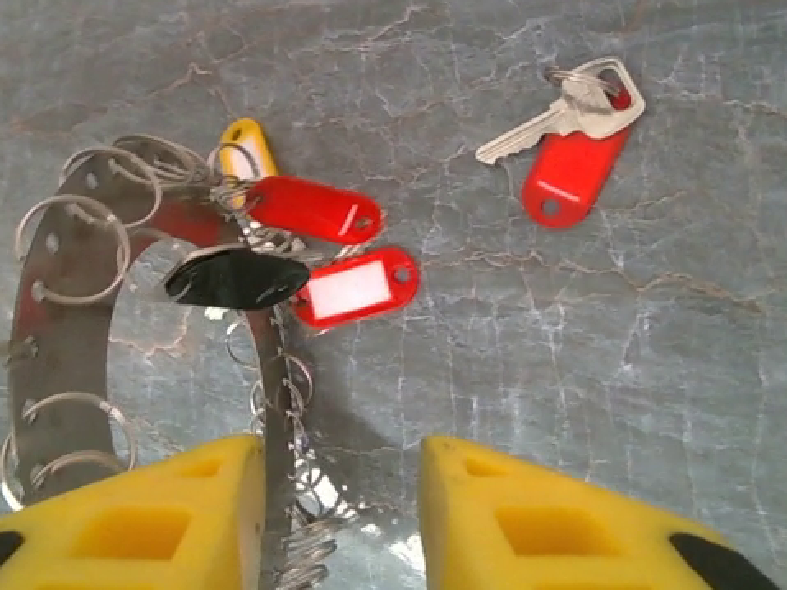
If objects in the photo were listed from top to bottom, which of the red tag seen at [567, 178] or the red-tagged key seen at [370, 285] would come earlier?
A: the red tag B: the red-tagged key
A

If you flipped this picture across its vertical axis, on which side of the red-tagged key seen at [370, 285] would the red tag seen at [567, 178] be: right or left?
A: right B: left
B

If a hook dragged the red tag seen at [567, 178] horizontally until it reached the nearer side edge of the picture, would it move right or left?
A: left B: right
B

